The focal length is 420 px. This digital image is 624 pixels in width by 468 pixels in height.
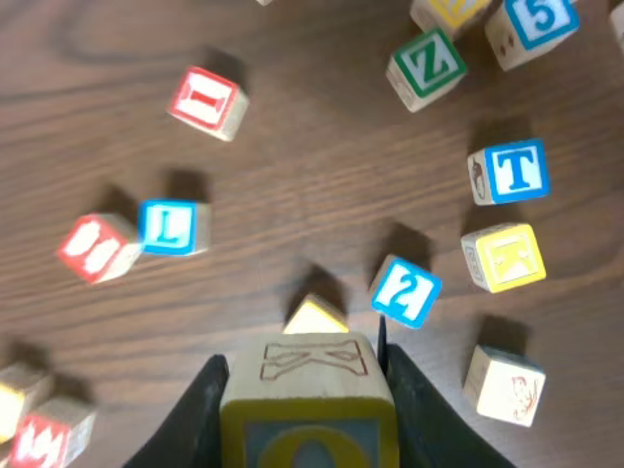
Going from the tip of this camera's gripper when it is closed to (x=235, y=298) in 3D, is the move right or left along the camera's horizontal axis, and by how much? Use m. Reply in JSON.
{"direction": "left", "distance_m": 0.045}

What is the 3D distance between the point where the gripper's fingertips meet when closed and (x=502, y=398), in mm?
182

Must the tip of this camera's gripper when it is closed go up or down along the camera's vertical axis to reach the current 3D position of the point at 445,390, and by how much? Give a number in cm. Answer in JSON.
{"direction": "down", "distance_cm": 6.3}

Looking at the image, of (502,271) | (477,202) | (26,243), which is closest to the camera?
(502,271)

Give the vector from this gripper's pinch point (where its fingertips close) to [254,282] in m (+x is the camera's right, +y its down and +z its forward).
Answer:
(-0.033, -0.003, 0.173)

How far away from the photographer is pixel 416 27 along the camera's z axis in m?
0.256

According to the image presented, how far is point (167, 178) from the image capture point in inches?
10.54

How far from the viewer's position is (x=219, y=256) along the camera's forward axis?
0.268m

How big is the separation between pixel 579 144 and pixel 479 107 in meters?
0.062

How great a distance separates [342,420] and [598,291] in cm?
25.0

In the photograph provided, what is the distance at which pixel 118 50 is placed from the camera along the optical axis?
0.872ft

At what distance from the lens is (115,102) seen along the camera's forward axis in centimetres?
26.7

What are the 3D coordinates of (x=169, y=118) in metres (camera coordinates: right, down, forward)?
(-0.091, -0.074, 0.266)

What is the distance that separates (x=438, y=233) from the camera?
0.853 feet

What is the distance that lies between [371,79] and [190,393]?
0.229 metres

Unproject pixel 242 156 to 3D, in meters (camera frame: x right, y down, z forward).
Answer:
(-0.044, -0.049, 0.265)

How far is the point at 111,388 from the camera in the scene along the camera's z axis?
0.904ft

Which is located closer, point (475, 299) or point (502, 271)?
point (502, 271)

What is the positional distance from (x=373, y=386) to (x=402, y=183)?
199 millimetres

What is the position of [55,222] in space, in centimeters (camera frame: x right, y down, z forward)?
(-17.1, -0.7, 27.3)

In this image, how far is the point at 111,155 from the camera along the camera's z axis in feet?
0.883

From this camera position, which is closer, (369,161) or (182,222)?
(182,222)

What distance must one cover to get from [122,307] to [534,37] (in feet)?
0.947

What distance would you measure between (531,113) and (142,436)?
1.049 ft

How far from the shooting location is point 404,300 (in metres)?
0.233

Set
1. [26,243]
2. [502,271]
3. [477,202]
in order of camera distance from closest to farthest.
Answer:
1. [502,271]
2. [477,202]
3. [26,243]

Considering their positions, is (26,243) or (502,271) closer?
(502,271)
